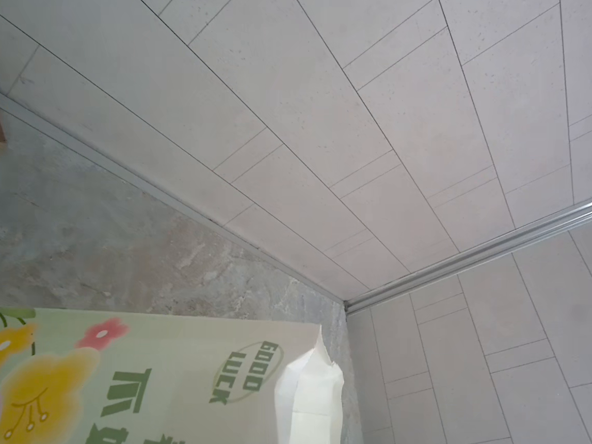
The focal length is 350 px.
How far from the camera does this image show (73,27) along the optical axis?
1.430 ft

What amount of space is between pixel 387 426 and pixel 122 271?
67.2cm

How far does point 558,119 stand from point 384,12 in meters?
0.35

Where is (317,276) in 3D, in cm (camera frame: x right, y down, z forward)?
(5.7, 13.5, 87.0)

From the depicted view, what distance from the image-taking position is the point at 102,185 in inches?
19.97

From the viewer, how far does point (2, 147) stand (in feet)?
1.34

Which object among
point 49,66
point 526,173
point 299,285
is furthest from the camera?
point 299,285

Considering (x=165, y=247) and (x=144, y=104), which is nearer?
(x=144, y=104)

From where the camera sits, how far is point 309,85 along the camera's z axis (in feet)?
1.62

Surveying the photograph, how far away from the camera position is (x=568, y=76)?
0.49m

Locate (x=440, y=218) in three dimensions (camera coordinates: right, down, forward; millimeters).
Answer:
(310, -5, 721)

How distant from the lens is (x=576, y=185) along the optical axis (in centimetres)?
66.3

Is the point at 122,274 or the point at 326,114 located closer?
the point at 122,274

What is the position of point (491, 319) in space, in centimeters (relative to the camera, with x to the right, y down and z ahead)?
(45.2, 21.1, 73.6)

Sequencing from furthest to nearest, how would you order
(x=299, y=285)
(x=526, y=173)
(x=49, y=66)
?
(x=299, y=285) > (x=526, y=173) > (x=49, y=66)

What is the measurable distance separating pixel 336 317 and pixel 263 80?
0.57 metres

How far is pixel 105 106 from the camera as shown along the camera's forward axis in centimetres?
50.5

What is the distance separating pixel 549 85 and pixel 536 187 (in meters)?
0.23

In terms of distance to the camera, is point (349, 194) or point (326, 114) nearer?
point (326, 114)

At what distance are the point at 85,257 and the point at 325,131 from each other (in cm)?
35.6

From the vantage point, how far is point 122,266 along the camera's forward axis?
0.47 meters

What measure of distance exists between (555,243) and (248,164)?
68.4 centimetres

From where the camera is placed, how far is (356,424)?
0.73 metres
